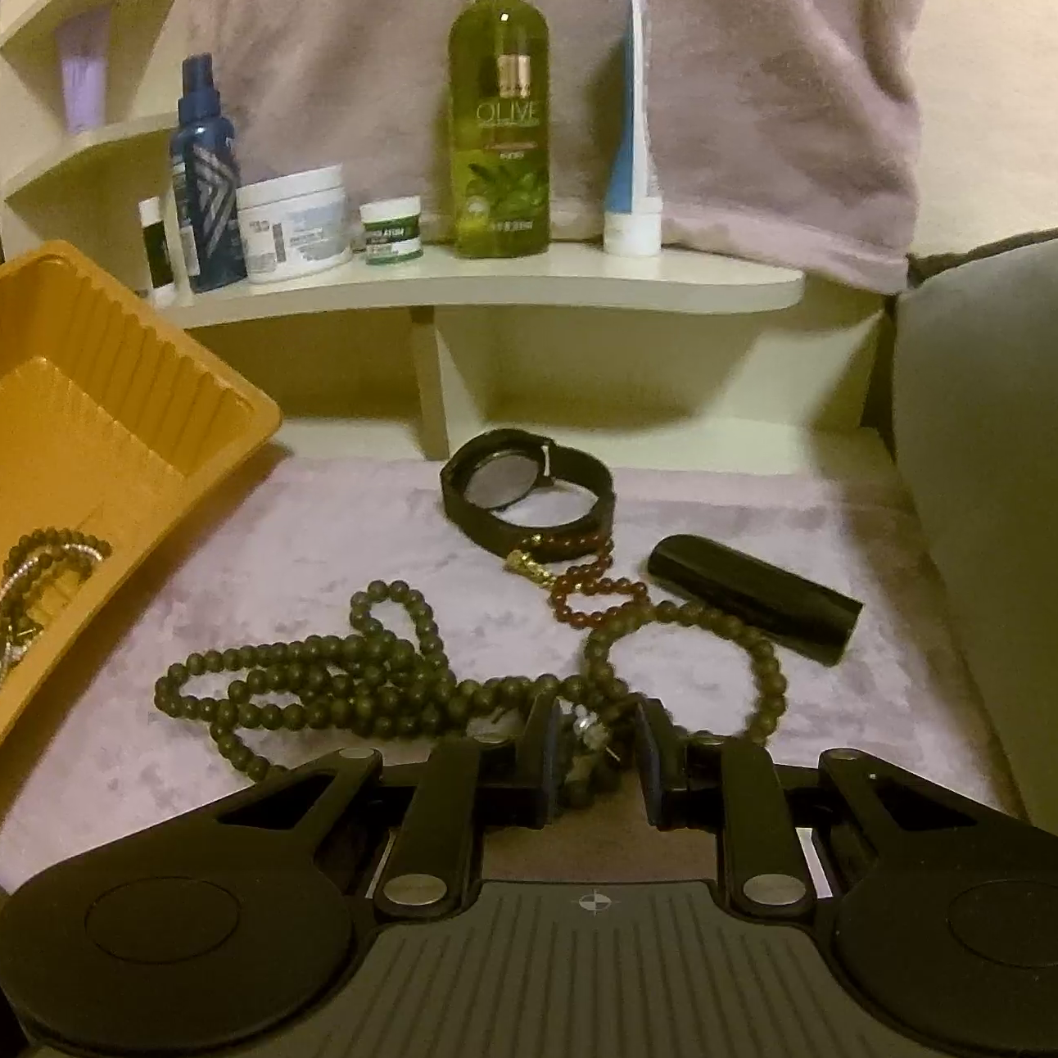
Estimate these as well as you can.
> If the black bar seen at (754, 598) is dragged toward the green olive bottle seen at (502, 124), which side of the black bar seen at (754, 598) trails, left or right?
right
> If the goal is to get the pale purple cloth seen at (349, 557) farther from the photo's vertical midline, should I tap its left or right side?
right
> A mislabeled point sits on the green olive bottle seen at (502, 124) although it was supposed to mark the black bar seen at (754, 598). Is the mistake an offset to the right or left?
left
